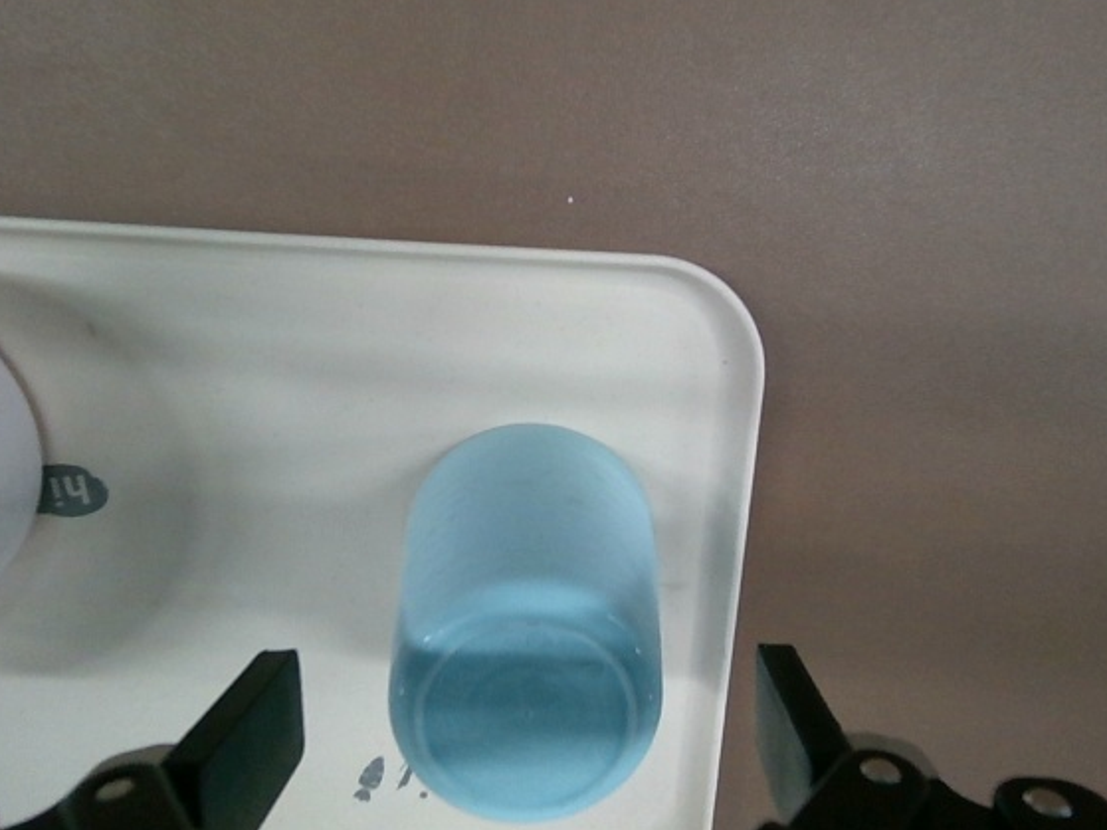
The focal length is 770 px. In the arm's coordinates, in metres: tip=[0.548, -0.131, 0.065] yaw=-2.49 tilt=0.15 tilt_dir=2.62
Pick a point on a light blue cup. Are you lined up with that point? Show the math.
Light blue cup: pixel (527, 658)
Spot straight below the gripper: (532, 661)
Error right in the picture ≈ 0.000 m
Error up in the picture ≈ 0.013 m
Picture right, in the arm's axes = (cos(yaw), sin(yaw)) = (cos(-2.49), sin(-2.49)) = (-0.795, -0.606)
Picture up, in the arm's axes = (-sin(yaw), cos(yaw)) = (0.606, -0.795)
Move = error right × picture right + error up × picture up = 0.000 × (-0.795, -0.606) + 0.013 × (0.606, -0.795) = (0.008, -0.010) m
Goal = tip + move = (0.548, -0.131) + (0.008, -0.010) = (0.556, -0.141) m
Distance to move = √(0.008² + (-0.010)²) = 0.013 m
Lined up (within 0.02 m)? 0.013 < 0.02, so yes
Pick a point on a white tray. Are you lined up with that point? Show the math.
White tray: pixel (260, 391)
Spot straight below the gripper: (532, 661)
Error right in the picture ≈ -0.077 m
Error up in the picture ≈ 0.045 m
Picture right, in the arm's axes = (cos(yaw), sin(yaw)) = (cos(-2.49), sin(-2.49)) = (-0.795, -0.606)
Picture up, in the arm's axes = (-sin(yaw), cos(yaw)) = (0.606, -0.795)
Move = error right × picture right + error up × picture up = -0.077 × (-0.795, -0.606) + 0.045 × (0.606, -0.795) = (0.088, 0.011) m
Goal = tip + move = (0.548, -0.131) + (0.088, 0.011) = (0.636, -0.120) m
Distance to move = √(0.088² + 0.011²) = 0.089 m
Lined up (within 0.02 m)? 0.089 ≥ 0.02, so no
